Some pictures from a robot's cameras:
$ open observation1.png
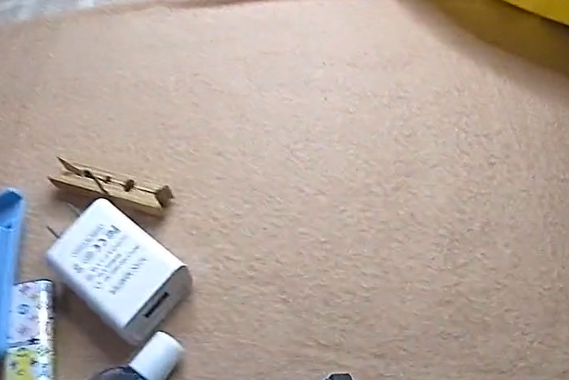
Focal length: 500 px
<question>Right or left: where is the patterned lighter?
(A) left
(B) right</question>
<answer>(A)</answer>
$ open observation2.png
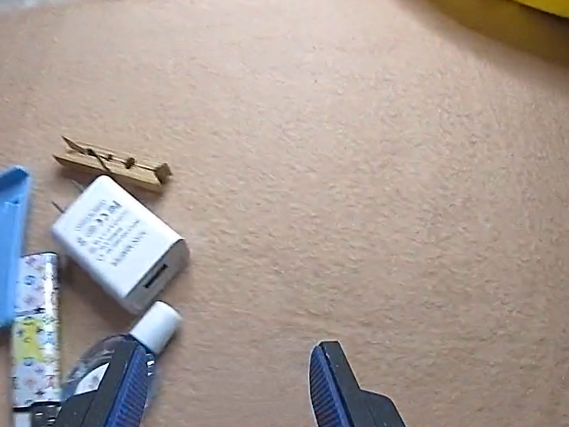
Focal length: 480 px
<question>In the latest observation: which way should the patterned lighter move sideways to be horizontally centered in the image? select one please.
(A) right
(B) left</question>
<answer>(A)</answer>
